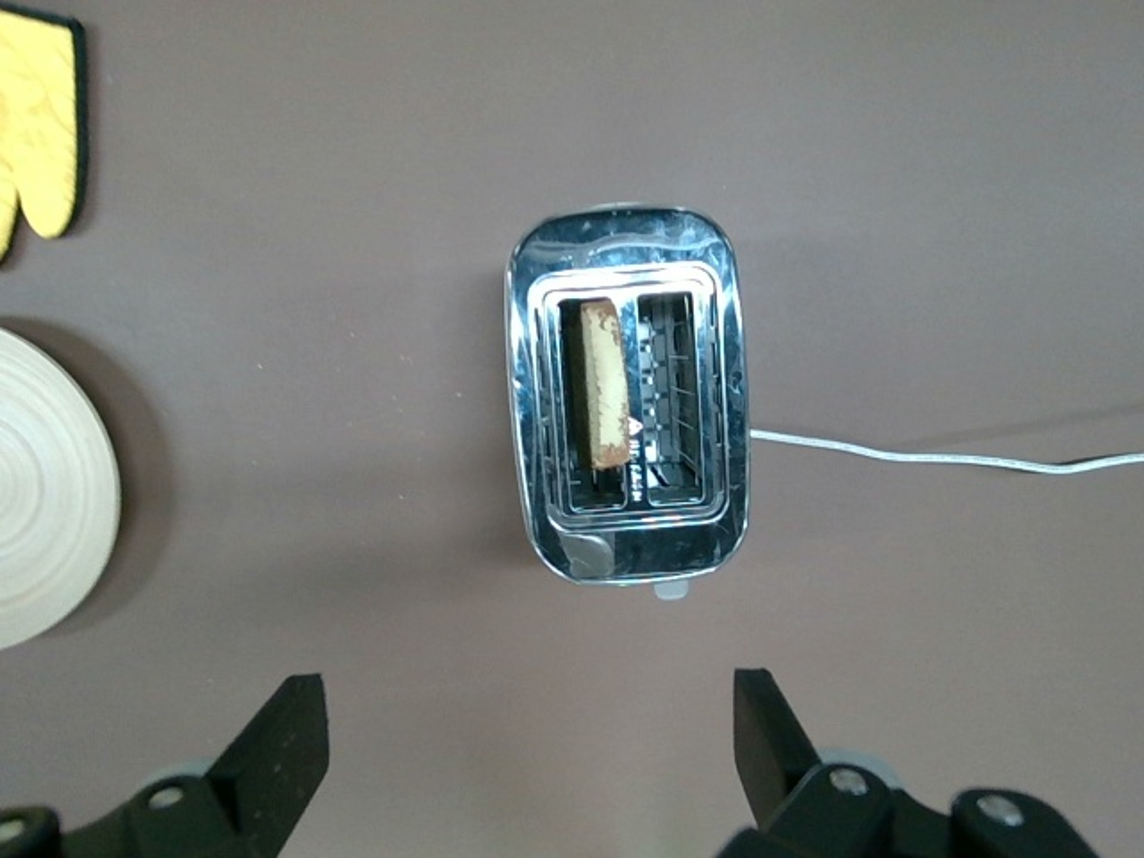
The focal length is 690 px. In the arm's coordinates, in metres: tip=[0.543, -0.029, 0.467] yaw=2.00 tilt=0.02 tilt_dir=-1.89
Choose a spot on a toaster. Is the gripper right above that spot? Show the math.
Toaster: pixel (626, 538)
Going straight down, the gripper lands at: (562, 475)
Offset right in the image ~ 0.042 m
Offset up in the image ~ -0.042 m
Image right, in the arm's axes = (cos(yaw), sin(yaw)) = (cos(2.00), sin(2.00)) = (-0.416, 0.909)
Image up, in the arm's axes = (-sin(yaw), cos(yaw)) = (-0.909, -0.416)
Move = offset right * image right + offset up * image up = 0.042 * (-0.416, 0.909) + (-0.042) * (-0.909, -0.416) = (0.021, 0.056) m
New position = tip + move = (0.543, -0.029) + (0.021, 0.056) = (0.564, 0.027) m
Length of the move = sqrt(0.021**2 + 0.056**2) = 0.060 m
Lined up (within 0.02 m)? 0.060 >= 0.02, so no
